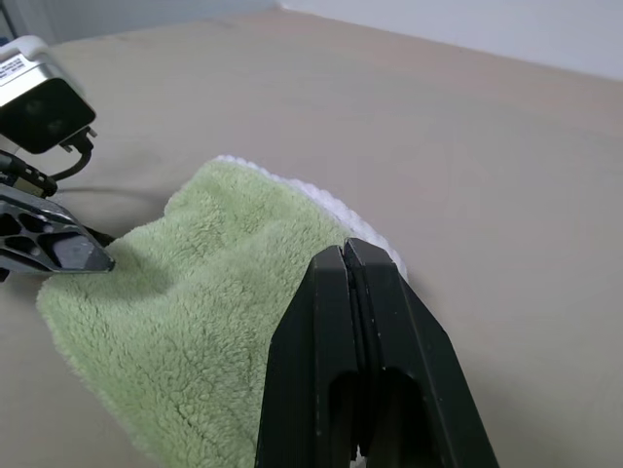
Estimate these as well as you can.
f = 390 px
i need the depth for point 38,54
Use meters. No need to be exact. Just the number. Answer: 0.18
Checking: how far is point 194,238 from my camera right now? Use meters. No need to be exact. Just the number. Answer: 0.16
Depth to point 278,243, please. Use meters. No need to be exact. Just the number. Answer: 0.13
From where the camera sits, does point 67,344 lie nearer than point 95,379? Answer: No
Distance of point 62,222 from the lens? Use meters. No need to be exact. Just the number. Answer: 0.14
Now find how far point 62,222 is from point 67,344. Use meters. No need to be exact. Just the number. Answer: 0.04
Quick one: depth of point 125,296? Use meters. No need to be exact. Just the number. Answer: 0.14
